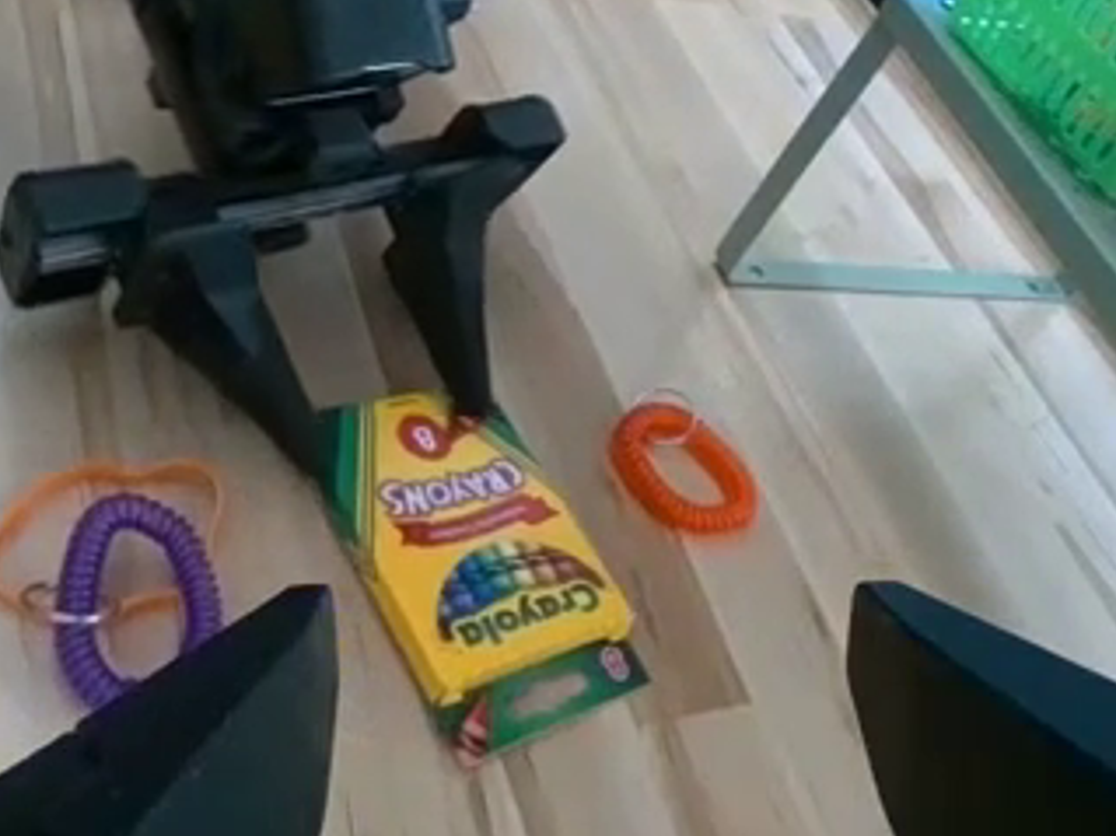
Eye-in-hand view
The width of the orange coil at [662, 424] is 6 centimeters.
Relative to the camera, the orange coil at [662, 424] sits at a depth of 40 centimeters.
